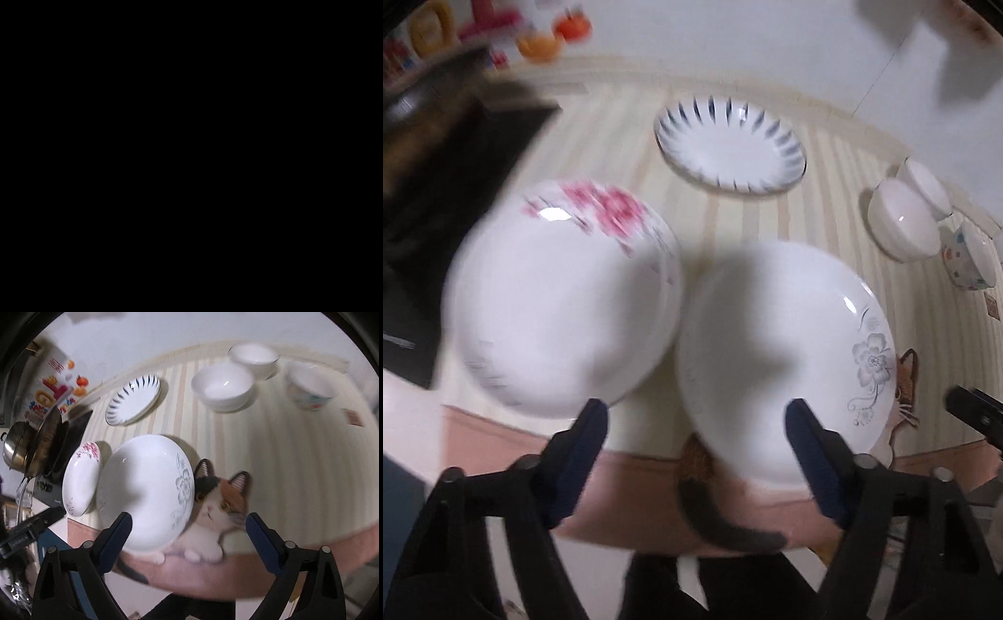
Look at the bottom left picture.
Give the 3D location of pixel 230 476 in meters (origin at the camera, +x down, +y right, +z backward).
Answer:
(0.005, 0.065, -0.225)

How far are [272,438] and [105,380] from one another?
1.830 ft

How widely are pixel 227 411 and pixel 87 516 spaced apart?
40.7 centimetres

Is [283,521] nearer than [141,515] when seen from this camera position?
Yes

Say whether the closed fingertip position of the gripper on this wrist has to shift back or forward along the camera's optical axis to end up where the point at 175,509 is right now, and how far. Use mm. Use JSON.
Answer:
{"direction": "forward", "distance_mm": 97}

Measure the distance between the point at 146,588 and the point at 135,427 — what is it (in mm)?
354

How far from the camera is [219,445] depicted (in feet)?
0.804

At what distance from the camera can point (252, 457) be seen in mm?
221

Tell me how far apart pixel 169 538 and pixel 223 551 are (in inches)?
3.36

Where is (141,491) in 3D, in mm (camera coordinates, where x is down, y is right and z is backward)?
(35, -89, -266)

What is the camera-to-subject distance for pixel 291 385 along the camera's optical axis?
0.231 m

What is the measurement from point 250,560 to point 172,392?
385 millimetres

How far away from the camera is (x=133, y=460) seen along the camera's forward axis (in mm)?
293

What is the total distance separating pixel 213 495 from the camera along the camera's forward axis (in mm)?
224

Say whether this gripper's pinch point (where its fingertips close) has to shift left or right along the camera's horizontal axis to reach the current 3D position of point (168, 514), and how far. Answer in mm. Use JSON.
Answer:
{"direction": "left", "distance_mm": 35}

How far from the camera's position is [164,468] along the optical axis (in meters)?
0.254

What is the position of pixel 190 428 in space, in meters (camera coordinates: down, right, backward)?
(-0.085, 0.004, -0.272)

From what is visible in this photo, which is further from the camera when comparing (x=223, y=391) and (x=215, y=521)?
(x=223, y=391)

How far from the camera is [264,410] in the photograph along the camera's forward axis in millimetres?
237

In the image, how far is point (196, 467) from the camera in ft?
0.802

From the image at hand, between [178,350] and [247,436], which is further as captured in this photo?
[178,350]

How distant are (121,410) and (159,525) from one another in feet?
1.100

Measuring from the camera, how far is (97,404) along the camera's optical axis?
45.2cm

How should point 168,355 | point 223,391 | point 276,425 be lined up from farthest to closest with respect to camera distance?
point 168,355 > point 223,391 > point 276,425

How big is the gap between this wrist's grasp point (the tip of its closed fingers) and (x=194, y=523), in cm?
10.0

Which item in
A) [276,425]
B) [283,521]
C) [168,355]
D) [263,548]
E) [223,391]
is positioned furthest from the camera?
[168,355]

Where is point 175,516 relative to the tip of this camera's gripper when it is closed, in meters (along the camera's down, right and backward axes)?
(0.031, -0.021, -0.092)
